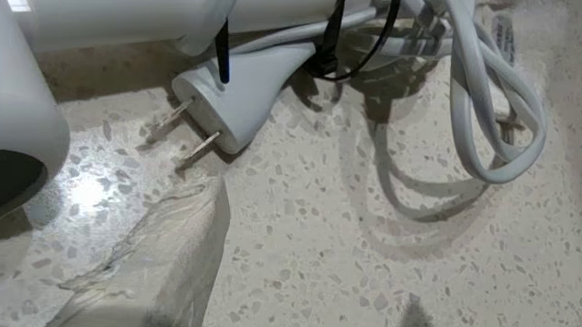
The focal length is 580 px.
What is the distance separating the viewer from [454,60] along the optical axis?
18.8cm

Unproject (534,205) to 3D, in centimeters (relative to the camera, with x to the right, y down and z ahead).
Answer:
(12.0, 2.0, 27.0)

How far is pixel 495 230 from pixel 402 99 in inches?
2.88

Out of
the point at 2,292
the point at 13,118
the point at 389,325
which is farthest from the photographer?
the point at 389,325

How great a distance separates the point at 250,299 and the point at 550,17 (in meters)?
0.230

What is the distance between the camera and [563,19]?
0.310 meters

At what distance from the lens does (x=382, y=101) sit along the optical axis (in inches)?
9.89

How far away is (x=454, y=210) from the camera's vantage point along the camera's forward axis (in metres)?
0.246

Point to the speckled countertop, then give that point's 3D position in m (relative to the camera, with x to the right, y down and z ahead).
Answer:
(364,263), at (0.028, 0.038, 0.216)

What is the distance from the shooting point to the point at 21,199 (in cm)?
15.7

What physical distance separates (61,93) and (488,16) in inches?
8.08

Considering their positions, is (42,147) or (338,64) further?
(338,64)

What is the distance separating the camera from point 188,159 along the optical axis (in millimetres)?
203

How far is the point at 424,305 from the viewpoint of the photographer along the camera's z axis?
220 mm

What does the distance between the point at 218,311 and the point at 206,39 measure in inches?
3.26

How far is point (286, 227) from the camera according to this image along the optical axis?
0.684 ft

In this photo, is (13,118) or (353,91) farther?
(353,91)

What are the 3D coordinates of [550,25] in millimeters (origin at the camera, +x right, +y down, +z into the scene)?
(142, -77, 306)

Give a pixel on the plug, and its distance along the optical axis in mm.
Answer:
(232,98), 194 mm
